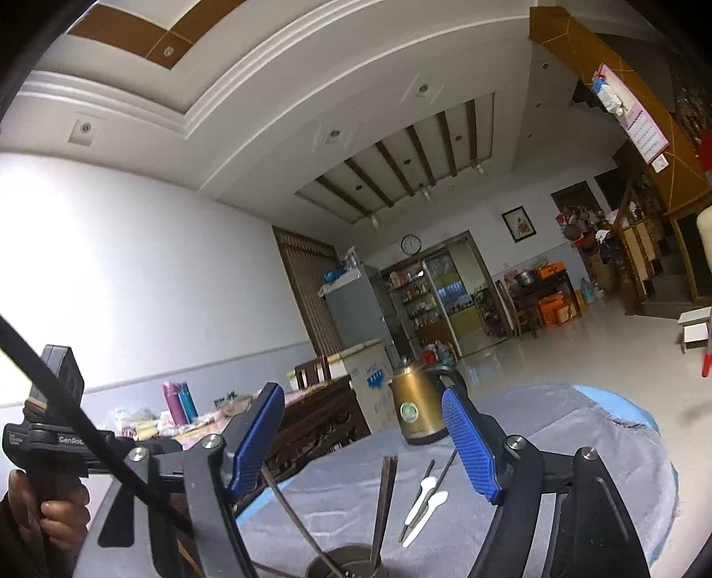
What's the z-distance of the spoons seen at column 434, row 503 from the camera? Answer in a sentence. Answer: I'd estimate 0.36 m.
